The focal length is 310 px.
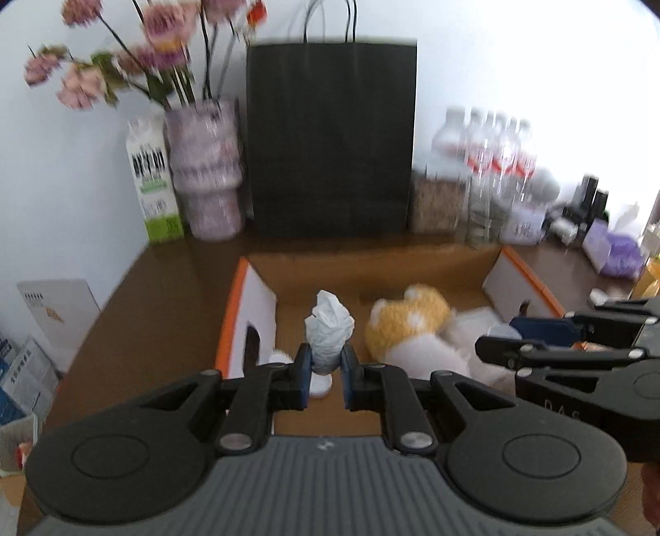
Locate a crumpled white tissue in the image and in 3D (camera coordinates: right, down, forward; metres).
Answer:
[329, 332], at (0.001, 0.027, 0.144)

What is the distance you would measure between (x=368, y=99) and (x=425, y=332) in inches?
13.33

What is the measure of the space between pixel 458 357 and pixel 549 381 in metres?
0.15

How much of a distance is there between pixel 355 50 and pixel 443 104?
22.4cm

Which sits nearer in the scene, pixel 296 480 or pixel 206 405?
pixel 296 480

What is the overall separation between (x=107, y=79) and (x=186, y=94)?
0.439 feet

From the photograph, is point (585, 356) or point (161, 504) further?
point (585, 356)

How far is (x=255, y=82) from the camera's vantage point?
1.247 feet

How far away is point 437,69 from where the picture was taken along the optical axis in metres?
0.45

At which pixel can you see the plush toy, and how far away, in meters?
[406,326], 0.269 meters

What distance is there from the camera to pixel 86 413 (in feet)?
0.76

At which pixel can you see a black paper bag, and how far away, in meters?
(332, 136), 0.433 meters

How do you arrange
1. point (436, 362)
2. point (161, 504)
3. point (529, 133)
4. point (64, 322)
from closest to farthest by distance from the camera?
point (161, 504)
point (436, 362)
point (529, 133)
point (64, 322)

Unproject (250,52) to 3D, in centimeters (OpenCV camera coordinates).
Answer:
(-11.2, -32.5, 35.4)

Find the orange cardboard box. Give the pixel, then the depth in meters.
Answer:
(231,313), 0.265 meters

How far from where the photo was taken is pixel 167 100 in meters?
0.39

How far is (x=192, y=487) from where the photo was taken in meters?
0.04

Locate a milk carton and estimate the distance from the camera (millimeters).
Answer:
[155, 181], 463 millimeters

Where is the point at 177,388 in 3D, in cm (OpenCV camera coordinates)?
(-4.4, 3.4, 8.0)

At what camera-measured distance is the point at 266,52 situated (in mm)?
358

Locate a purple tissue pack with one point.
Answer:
(615,247)

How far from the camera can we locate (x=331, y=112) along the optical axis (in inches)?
16.24

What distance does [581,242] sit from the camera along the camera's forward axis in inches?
20.05
